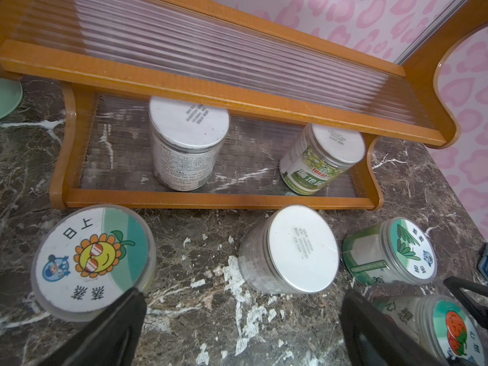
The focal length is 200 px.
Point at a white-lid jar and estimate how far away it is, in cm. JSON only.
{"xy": [326, 150], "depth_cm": 25.9}
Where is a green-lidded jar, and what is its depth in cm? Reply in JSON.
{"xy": [389, 254], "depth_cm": 27.0}
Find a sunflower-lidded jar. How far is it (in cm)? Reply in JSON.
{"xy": [96, 254], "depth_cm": 16.3}
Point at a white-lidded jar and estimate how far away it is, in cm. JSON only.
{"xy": [190, 127], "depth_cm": 20.5}
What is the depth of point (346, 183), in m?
0.412
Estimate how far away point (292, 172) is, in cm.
32.2
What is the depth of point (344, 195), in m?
0.397
